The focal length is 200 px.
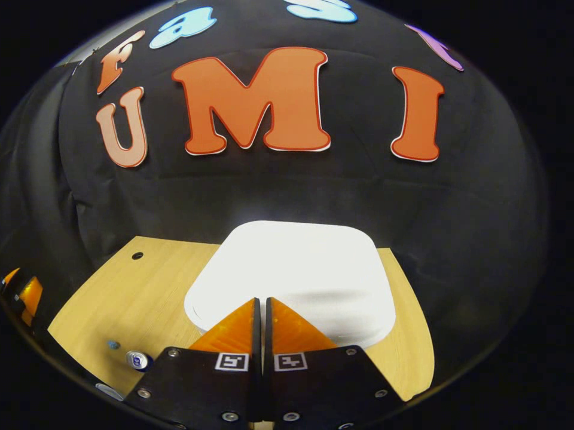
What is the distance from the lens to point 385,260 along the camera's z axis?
56.8 centimetres

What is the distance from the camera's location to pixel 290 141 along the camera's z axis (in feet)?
1.34

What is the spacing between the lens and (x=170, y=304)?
41.0 centimetres

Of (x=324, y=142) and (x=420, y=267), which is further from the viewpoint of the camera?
(x=420, y=267)

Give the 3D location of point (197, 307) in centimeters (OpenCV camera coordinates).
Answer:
(-8.2, 10.0, 14.7)

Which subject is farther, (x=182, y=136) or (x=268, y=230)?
(x=182, y=136)

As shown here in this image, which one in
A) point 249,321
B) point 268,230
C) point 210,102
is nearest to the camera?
point 249,321

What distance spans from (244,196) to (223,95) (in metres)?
0.31

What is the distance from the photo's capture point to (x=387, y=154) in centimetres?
40.0

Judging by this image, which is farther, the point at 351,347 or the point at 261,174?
the point at 261,174

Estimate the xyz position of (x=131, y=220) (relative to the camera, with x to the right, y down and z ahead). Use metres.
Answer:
(-0.698, 0.024, 0.663)

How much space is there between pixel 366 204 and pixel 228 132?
0.41 metres

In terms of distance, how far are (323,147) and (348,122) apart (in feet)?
0.30

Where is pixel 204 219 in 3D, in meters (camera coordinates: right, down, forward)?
(-0.273, 0.016, 0.595)

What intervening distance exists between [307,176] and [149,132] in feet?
1.56

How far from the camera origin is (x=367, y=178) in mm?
450

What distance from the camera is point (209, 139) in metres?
0.41

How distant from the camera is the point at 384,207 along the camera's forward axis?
49.5 centimetres

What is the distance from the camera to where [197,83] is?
0.31 metres

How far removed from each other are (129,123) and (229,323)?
0.66 metres

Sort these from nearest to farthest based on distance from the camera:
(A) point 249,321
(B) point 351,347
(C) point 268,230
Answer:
(B) point 351,347, (A) point 249,321, (C) point 268,230

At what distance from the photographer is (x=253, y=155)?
44.0 centimetres

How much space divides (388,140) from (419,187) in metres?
0.17
